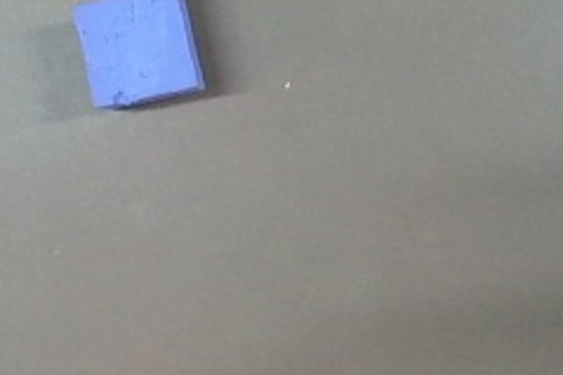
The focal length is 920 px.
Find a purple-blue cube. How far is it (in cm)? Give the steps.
Position in the image: (133, 34)
Endpoints: (85, 58), (191, 35)
Size in pixels = sqrt((191 - 85)**2 + (58 - 35)**2) = 108 px
Real size ~ 6.1 cm
Depth = focal length * real size / size in pixels = 920 * 6.1 / 108 = 52.0 cm
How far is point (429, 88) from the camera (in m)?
0.57
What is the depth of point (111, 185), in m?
0.59
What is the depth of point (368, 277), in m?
0.59
